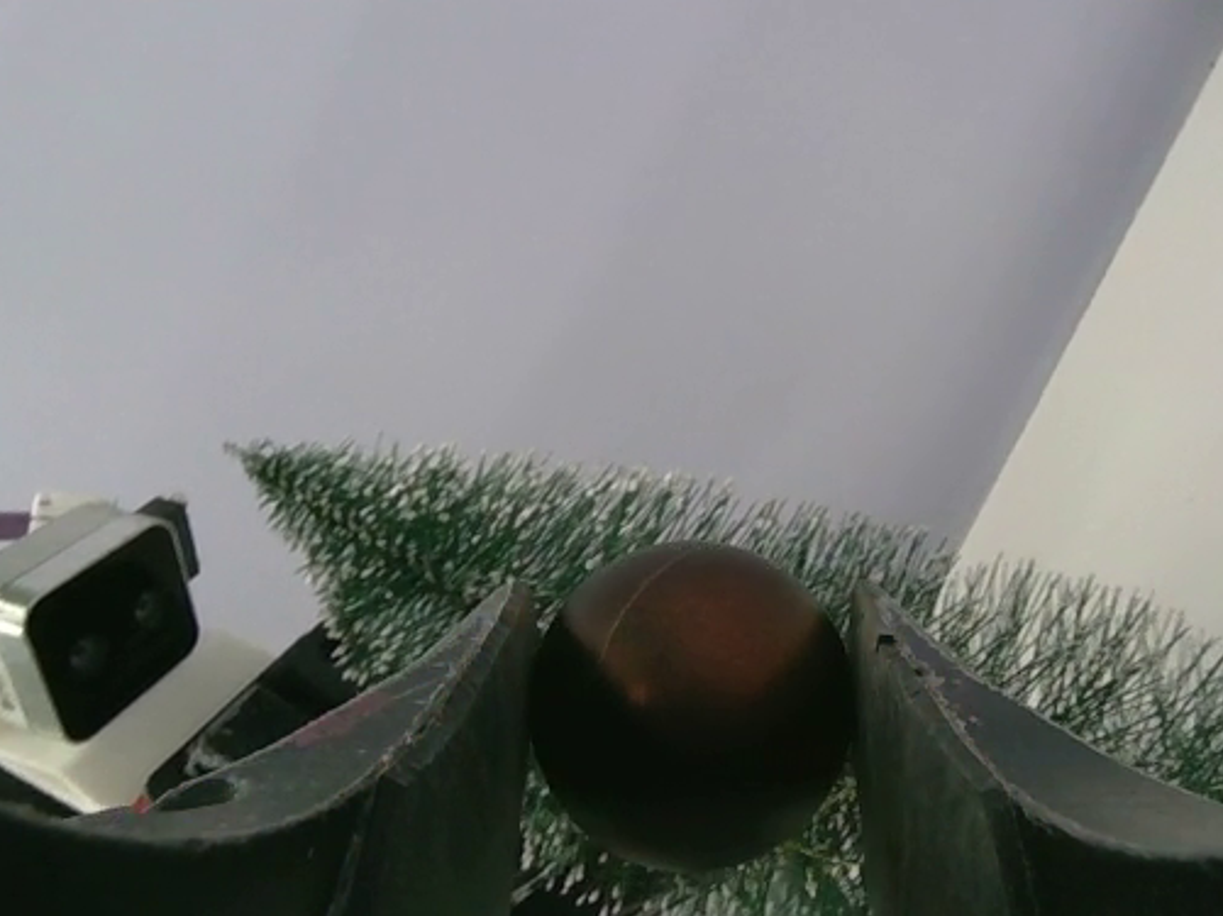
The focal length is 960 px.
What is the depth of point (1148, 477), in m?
0.506
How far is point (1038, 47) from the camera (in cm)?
63.7
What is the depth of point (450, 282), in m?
0.561
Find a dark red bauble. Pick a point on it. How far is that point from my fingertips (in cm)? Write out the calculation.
Where the fingertips would meet: pixel (700, 610), depth ≈ 14.9 cm
Dark red bauble: pixel (689, 677), depth ≈ 12.3 cm
Forward = object depth - fingertip depth = 12.3 - 14.9 = -2.6 cm
Right of the fingertips ≈ -0.1 cm
Down from the fingertips ≈ 0.5 cm
Total distance = √(forward² + right² + down²) = √((-2.6)² + (-0.1)² + 0.5²) = 2.6 cm
